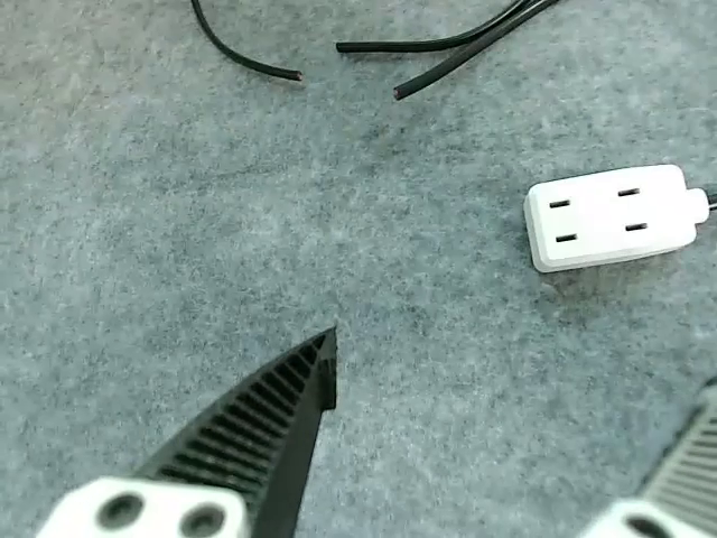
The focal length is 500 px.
depth from camera for the white outlet block at (612, 215)
(in cm) Number only. 16.6
i need the depth for pixel (461, 435)
(in cm) Number only. 18.5
By what amount is pixel (420, 57) deeper than pixel (596, 437), in cm? Number only. 4.7
what's the real distance pixel (461, 435) to the white outlet block at (612, 215)
(in cm) Number only. 9.2
